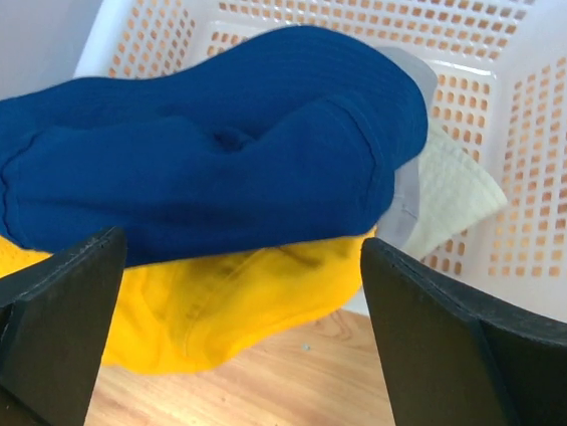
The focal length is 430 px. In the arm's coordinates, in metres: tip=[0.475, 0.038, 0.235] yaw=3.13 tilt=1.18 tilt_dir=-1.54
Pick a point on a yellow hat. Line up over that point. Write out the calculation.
Yellow hat: at (203, 305)
Going straight down, the gripper lands at: (255, 268)
Offset right in the picture ≈ -0.025 m
Offset up in the picture ≈ -0.018 m
Picture right, in the arm's axes = (cos(yaw), sin(yaw)) = (cos(3.13), sin(3.13)) = (-1.000, 0.012)
Picture up, in the arm's axes = (-sin(yaw), cos(yaw)) = (-0.012, -1.000)
Move = offset right · picture right + offset up · picture up = -0.025 · (-1.000, 0.012) + (-0.018) · (-0.012, -1.000) = (0.025, 0.018) m
Goal = tip + move = (0.475, 0.038) + (0.025, 0.018) = (0.500, 0.056) m
Distance to move = √(0.025² + 0.018²) = 0.031 m
Lined up before the move (within 0.02 m)? 0.031 ≥ 0.02, so no
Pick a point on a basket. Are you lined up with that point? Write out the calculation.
Basket: at (516, 14)
Going straight down, the gripper lands at: (255, 268)
Offset right in the picture ≈ 0.193 m
Offset up in the picture ≈ 0.203 m
Picture right, in the arm's axes = (cos(yaw), sin(yaw)) = (cos(3.13), sin(3.13)) = (-1.000, 0.012)
Picture up, in the arm's axes = (-sin(yaw), cos(yaw)) = (-0.012, -1.000)
Move = offset right · picture right + offset up · picture up = 0.193 · (-1.000, 0.012) + 0.203 · (-0.012, -1.000) = (-0.195, -0.201) m
Goal = tip + move = (0.475, 0.038) + (-0.195, -0.201) = (0.280, -0.163) m
Distance to move = √((-0.195)² + (-0.201)²) = 0.280 m
Lined up (within 0.02 m)? 0.280 ≥ 0.02, so no
